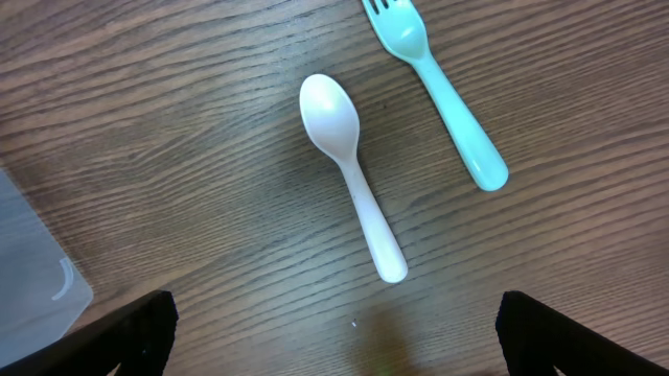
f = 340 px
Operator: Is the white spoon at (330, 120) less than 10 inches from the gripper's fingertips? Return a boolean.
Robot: true
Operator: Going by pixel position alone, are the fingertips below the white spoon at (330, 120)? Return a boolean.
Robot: True.
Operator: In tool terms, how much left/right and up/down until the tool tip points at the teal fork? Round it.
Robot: 1 inch right and 3 inches up, then it's aligned.
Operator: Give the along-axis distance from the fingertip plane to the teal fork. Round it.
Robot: Looks like 6 inches.
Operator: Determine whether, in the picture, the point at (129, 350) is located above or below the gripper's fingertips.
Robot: In the picture, the point at (129, 350) is below the gripper's fingertips.
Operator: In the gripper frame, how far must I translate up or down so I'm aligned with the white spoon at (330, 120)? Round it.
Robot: The up/down move of the end effector in its own frame that lines it up with the white spoon at (330, 120) is 1 inch up.
